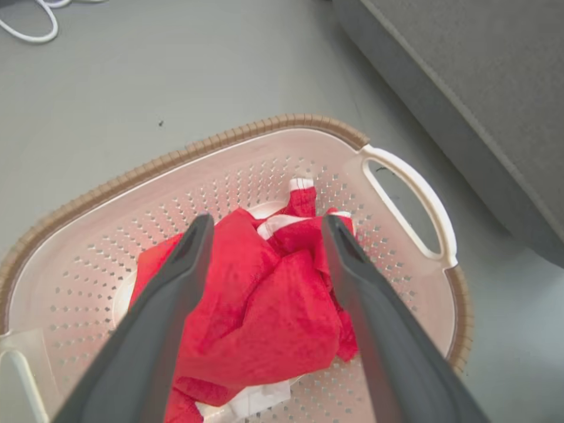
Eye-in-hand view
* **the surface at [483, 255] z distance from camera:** 0.38 meters
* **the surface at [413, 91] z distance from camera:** 0.37 meters
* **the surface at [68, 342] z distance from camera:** 0.21 meters
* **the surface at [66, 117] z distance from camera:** 0.37 meters
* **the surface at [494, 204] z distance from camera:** 0.36 meters
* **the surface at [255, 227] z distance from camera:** 0.30 meters
